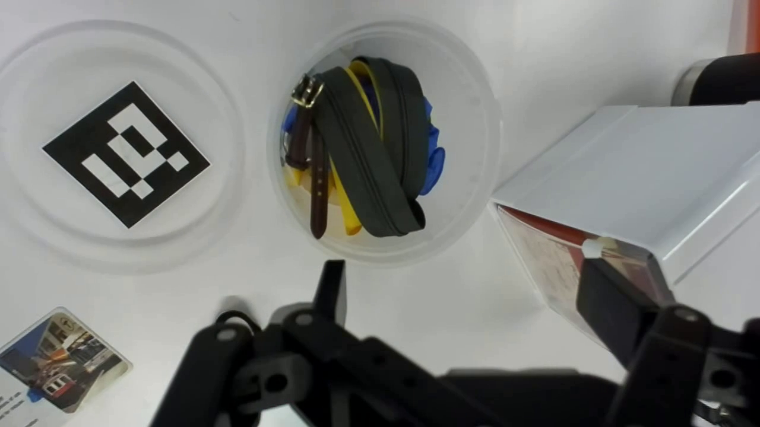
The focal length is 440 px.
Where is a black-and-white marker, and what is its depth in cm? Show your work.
Location: (125, 152)
Endpoints: (88, 190), (168, 118)
Size in pixels = sqrt((168 - 88)**2 + (190 - 118)**2) = 108 px
Actual size ~ 5.8 cm
Distance = focal length * actual size / size in pixels = 440 * 5.8 / 108 = 23.6 cm
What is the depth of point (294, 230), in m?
0.279
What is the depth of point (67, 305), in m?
0.246
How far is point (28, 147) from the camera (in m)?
0.225
